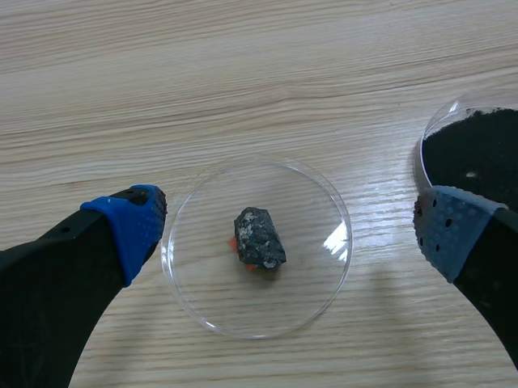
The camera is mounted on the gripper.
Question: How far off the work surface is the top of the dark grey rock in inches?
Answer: It reaches 0.7 inches.

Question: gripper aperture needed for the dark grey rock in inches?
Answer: About 0.8 inches, judging by the image.

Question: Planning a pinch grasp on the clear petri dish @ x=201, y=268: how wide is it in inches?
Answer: It measures about 3.7 inches.

